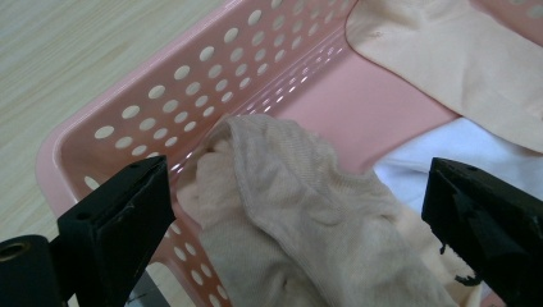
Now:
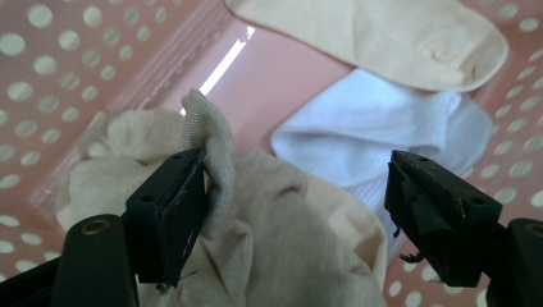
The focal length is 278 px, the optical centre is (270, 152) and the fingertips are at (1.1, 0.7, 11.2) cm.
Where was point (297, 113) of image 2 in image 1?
[400, 147]
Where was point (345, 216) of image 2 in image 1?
[437, 254]
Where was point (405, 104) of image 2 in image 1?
[509, 160]
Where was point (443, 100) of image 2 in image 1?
out of view
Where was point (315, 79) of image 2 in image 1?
[419, 120]
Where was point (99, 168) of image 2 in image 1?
[225, 160]
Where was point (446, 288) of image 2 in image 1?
out of view
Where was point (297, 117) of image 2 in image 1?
[400, 151]
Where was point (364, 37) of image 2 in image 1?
[474, 90]
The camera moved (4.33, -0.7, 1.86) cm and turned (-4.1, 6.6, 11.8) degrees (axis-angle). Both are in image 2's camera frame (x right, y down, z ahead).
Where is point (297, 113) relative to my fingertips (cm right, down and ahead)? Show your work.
Match in image 1: (400, 147)
Lens distortion: small
With the camera's turn undone = (400, 147) rotated by (4.1, -6.6, -11.8) degrees = (358, 105)
Shift in x = 358 - 297 = 61 px
Pixels from centre = 358 - 270 = 88 px
Depth = (focal length * move right - pixels from centre * move ahead) / shift = (278 * 4.33 - 88 * 1.86) / 61 = (1203.74 - 163.68) / 61 = 1040.06 / 61 = 17.1 cm
Right of the camera = (x - centre x) * depth / focal length = (297 - 270) * 17.1 / 278 = 1.7 cm
Down from the camera = (y - centre y) * depth / focal length = (113 - 152) * 17.1 / 278 = -2.4 cm
Offset = (right, down, depth) - fingertips = (1.7, -2.4, 17.1) - (1.1, 0.7, 11.2) = (0.6, -3.1, 5.9) cm
Would the fingertips close on that exact spot? no
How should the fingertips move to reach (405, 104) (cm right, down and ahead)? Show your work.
Match in image 1: (509, 160)
Lens distortion: small
With the camera's turn undone = (509, 160) rotated by (4.1, -6.6, -11.8) degrees = (455, 98)
Shift in x = 455 - 405 = 50 px
Pixels from centre = 455 - 270 = 185 px
Depth = (focal length * move right - pixels from centre * move ahead) / shift = (278 * 4.33 - 185 * 1.86) / 50 = (1203.74 - 344.1) / 50 = 859.64 / 50 = 17.2 cm
Right of the camera = (x - centre x) * depth / focal length = (405 - 270) * 17.2 / 278 = 8.4 cm
Down from the camera = (y - centre y) * depth / focal length = (104 - 152) * 17.2 / 278 = -3.0 cm
Offset = (right, down, depth) - fingertips = (8.4, -3.0, 17.2) - (1.1, 0.7, 11.2) = (7.3, -3.7, 6.0) cm
Would the fingertips close on that exact spot? no
